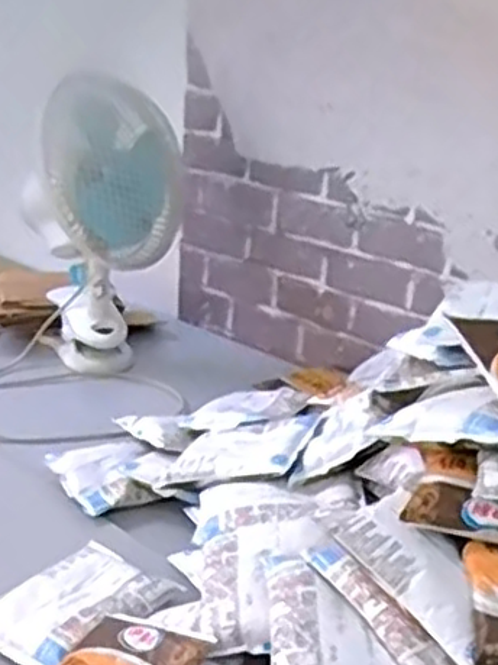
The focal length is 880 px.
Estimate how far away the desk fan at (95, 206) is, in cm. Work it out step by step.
Edge pixels: (131, 84), (65, 365)
Real size ≈ 34.1 cm
Size in pixels = √((131 − 65)² + (365 − 84)²) = 289 px
Depth = focal length × real size ÷ size in pixels = 880 × 34.1 ÷ 289 = 103.8 cm
